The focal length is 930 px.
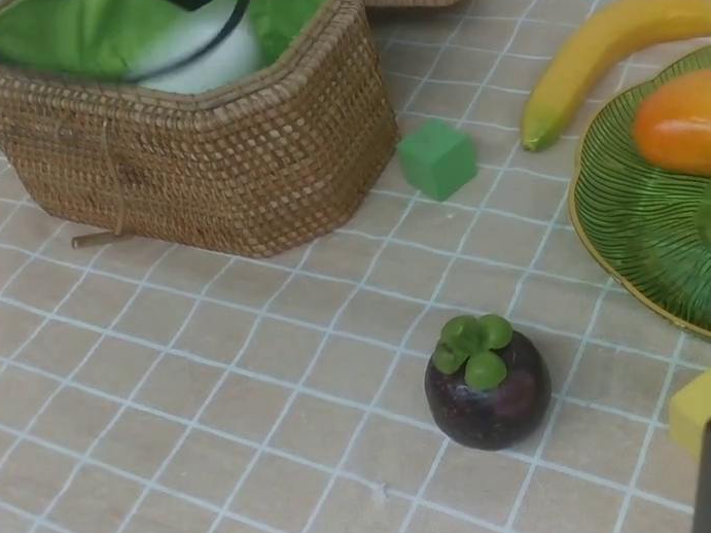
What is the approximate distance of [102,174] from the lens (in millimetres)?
613

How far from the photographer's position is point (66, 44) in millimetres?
676

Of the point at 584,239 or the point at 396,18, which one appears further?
the point at 396,18

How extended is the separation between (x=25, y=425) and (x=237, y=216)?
174 mm

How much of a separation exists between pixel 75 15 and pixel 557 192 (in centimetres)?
36.1

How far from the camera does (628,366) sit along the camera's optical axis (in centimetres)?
48.9

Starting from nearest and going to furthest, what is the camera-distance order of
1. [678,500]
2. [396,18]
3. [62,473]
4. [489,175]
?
[678,500] → [62,473] → [489,175] → [396,18]

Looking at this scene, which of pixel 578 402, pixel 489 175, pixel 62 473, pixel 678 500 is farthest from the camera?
pixel 489 175

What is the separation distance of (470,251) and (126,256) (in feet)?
0.78

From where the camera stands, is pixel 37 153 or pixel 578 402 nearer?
pixel 578 402

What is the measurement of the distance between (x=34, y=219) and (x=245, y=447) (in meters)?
0.29

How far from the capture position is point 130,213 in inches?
25.16

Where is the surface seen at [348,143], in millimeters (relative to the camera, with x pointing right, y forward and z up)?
(-4, 585, 77)

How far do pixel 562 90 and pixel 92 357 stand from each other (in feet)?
1.14

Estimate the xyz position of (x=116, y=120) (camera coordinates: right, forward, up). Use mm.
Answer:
(-139, 555, 85)

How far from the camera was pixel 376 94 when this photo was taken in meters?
0.60

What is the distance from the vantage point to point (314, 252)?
1.986 feet

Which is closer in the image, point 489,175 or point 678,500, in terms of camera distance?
point 678,500

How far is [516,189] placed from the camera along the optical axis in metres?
0.60

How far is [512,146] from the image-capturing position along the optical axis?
627 mm

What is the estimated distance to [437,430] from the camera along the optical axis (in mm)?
492

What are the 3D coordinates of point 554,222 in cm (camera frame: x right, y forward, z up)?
(12.3, 57.1, 2.7)

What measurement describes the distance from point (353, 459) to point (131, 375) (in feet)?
0.52
